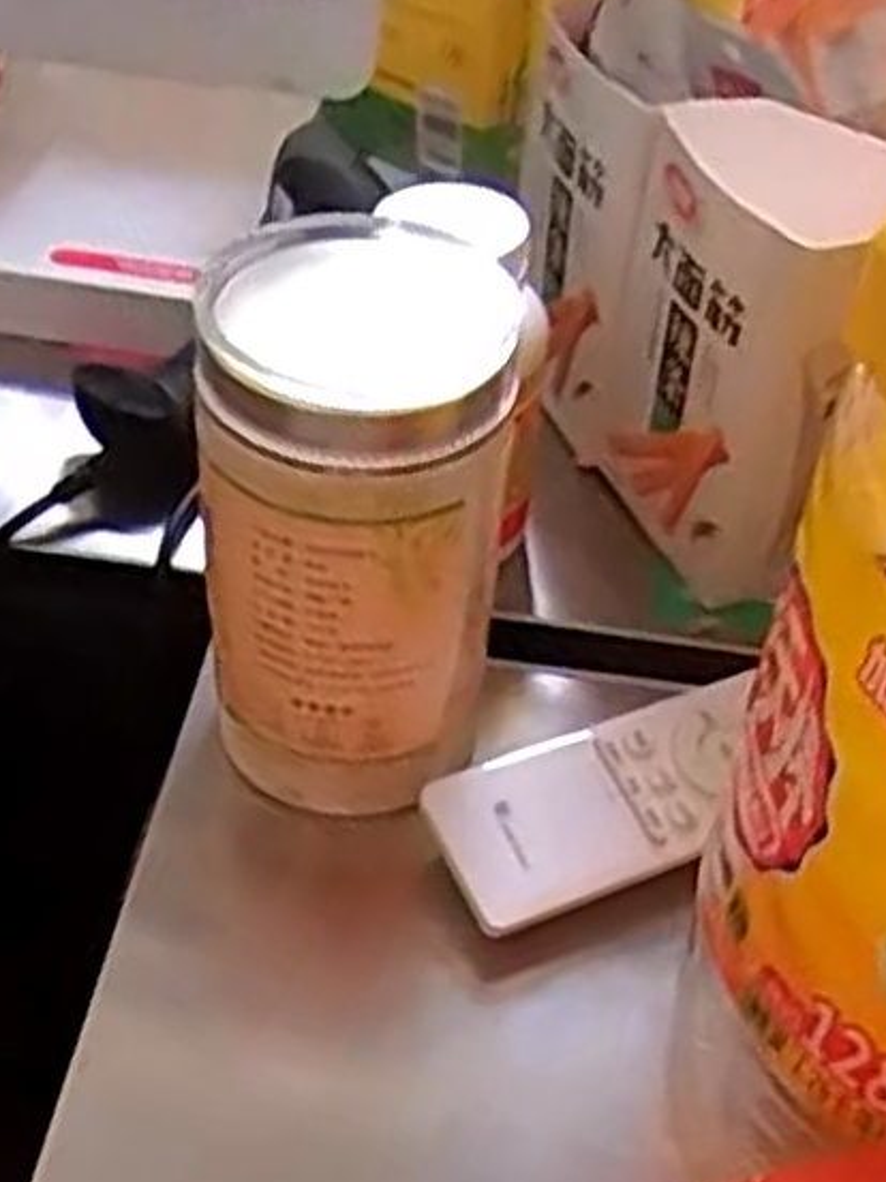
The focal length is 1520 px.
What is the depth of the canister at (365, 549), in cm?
39.7
